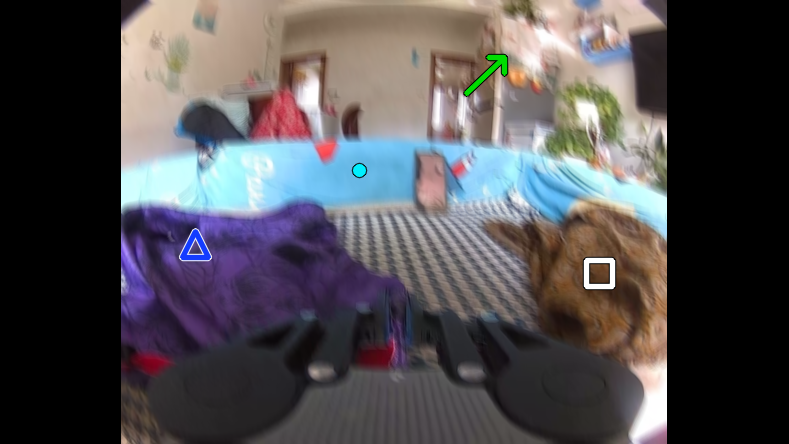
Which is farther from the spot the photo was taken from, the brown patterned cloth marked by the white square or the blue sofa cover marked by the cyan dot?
the blue sofa cover
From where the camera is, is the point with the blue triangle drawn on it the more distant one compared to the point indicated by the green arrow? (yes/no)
no
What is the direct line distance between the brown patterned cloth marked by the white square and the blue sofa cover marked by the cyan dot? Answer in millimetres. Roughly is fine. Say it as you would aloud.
five hundred twenty-three millimetres
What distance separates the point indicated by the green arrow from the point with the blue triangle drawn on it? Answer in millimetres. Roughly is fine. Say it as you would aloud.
two thousand two hundred seventy-two millimetres
